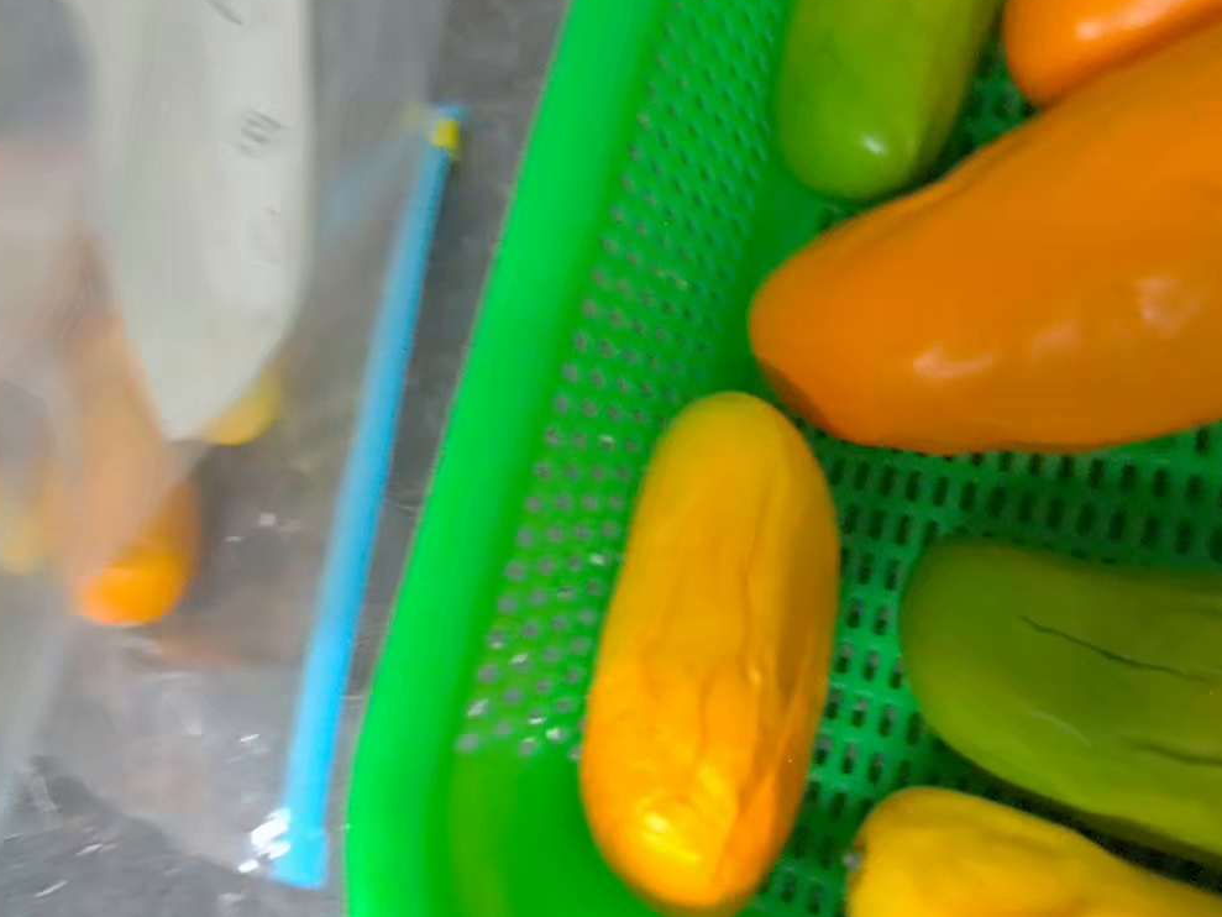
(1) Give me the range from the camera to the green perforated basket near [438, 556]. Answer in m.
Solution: About 0.175 m.
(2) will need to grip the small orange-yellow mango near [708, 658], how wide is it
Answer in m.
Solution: About 0.055 m.
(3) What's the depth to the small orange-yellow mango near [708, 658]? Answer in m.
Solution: About 0.189 m.
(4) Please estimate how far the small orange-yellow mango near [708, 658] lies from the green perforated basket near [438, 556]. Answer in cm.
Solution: About 6.6 cm.
